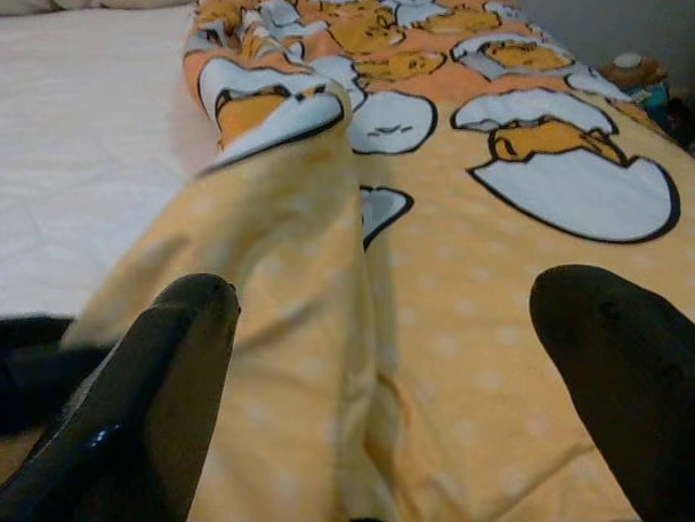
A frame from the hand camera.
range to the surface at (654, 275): 255 mm.
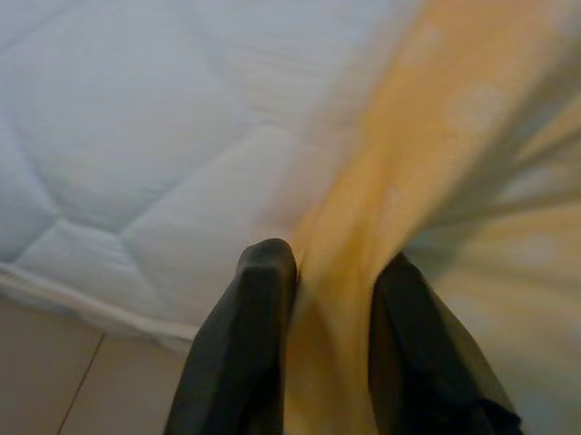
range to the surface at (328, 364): 85 mm.
